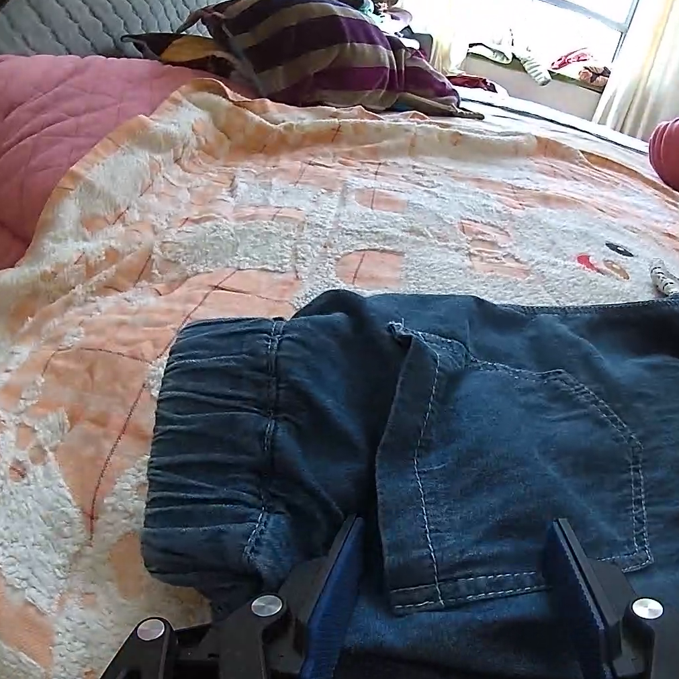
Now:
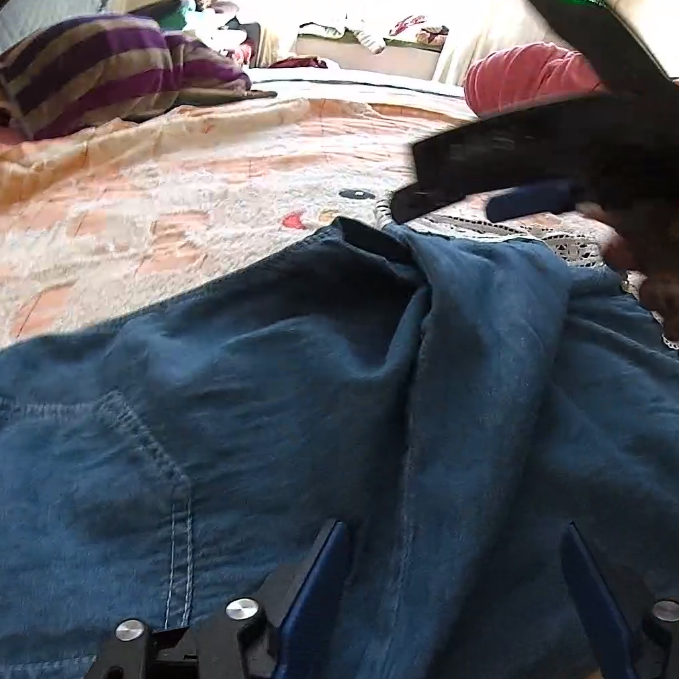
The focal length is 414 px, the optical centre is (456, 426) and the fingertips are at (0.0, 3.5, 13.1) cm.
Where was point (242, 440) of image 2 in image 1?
[661, 427]
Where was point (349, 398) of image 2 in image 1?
out of view
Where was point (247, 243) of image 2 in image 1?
[566, 273]
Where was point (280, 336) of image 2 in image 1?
[669, 367]
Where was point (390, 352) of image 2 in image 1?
out of view
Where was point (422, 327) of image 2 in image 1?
out of view
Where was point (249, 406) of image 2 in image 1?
[660, 406]
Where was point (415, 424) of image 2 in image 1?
out of view
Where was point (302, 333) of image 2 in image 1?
out of view
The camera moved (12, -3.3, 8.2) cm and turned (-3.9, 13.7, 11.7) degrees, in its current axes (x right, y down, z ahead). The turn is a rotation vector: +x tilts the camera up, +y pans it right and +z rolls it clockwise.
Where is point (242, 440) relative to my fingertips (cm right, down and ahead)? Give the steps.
Match in image 1: (661, 427)
Lens distortion: too large to triangulate
Depth by eye ≈ 12.3 cm
Right of the camera ≈ -7.0 cm
Down from the camera ≈ 0.5 cm
Offset = (right, down, depth) − fingertips = (-7.0, 0.5, 12.3) − (0.0, 3.5, 13.1) = (-7.0, -3.0, -0.8) cm
If I closed now, would that point be between the fingertips? no
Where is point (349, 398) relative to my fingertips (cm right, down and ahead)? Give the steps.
Match in image 1: out of view, so can't triangulate
Depth by eye ≈ 13.3 cm
Right of the camera = (x − centre x) × depth / focal length = (349 − 456) × 13.3 / 414 = -3.4 cm
Down from the camera = (y − centre y) × depth / focal length = (398 − 426) × 13.3 / 414 = -0.9 cm
Offset = (right, down, depth) − fingertips = (-3.4, -0.9, 13.3) − (0.0, 3.5, 13.1) = (-3.4, -4.4, 0.2) cm
If I closed now, would that point be between the fingertips? no
